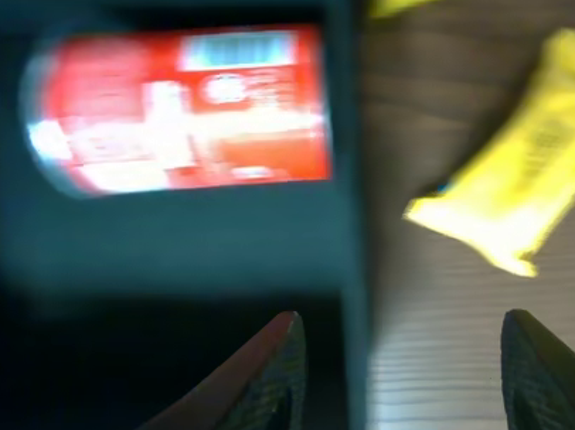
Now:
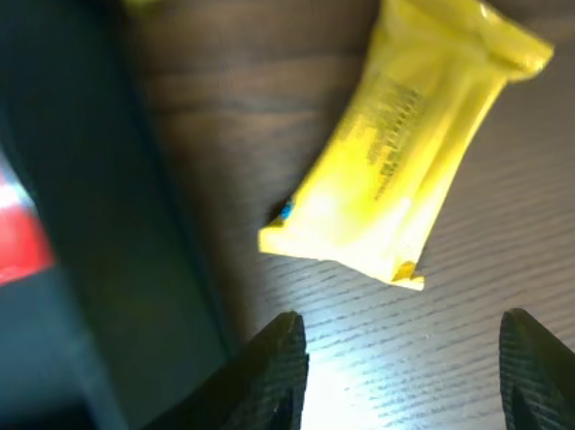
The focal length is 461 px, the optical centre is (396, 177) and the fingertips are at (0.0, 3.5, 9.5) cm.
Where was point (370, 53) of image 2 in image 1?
[528, 90]
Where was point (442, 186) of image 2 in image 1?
[567, 196]
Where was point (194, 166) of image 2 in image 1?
[375, 142]
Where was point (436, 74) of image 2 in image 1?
out of view
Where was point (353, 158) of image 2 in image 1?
[505, 159]
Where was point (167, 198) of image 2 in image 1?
[354, 160]
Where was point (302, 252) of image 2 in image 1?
[439, 226]
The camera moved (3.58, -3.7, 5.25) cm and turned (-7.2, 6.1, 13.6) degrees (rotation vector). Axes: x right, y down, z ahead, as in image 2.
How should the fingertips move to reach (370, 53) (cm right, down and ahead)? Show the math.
Same point in image 1: (528, 90)
Lens distortion: small
Corrected for the turn = (528, 90) rotated by (7.2, -6.1, -13.6) degrees = (449, 8)
Shift in x = 449 - 370 = 79 px
Pixels from centre = 449 - 396 = 53 px
Depth = (focal length × move right - pixels from centre × move ahead) / shift = (461 × 3.58 - 53 × 5.25) / 79 = (1650.38 - 278.25) / 79 = 1372.13 / 79 = 17.4 cm
Right of the camera = (x - centre x) × depth / focal length = (370 - 396) × 17.4 / 461 = -1.0 cm
Down from the camera = (y - centre y) × depth / focal length = (53 - 177) × 17.4 / 461 = -4.7 cm
From the fingertips = (right, down, depth) - fingertips = (-1.0, -4.7, 17.4) - (0.0, 3.5, 9.5) = (-1.0, -8.2, 7.9) cm
If I closed now, would that point be between the fingertips? no
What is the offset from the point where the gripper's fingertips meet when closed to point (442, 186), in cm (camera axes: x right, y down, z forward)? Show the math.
Same point in image 1: (567, 196)
Lens distortion: small
Corrected for the turn = (567, 196) rotated by (7.2, -6.1, -13.6) degrees = (507, 105)
Shift in y = 105 - 186 = -81 px
Pixels from centre = 105 - 177 = -72 px
Depth = (focal length × move down - pixels from centre × move ahead) / shift = (461 × (-3.7) - (-72) × 5.25) / (-81) = (-1705.7 - (-378)) / (-81) = -1327.7 / (-81) = 16.4 cm
Right of the camera = (x - centre x) × depth / focal length = (442 - 396) × 16.4 / 461 = 1.6 cm
Down from the camera = (y - centre y) × depth / focal length = (186 - 177) × 16.4 / 461 = 0.3 cm
From the fingertips = (right, down, depth) - fingertips = (1.6, 0.3, 16.4) - (0.0, 3.5, 9.5) = (1.6, -3.2, 6.9) cm
If I closed now, would that point be between the fingertips? no
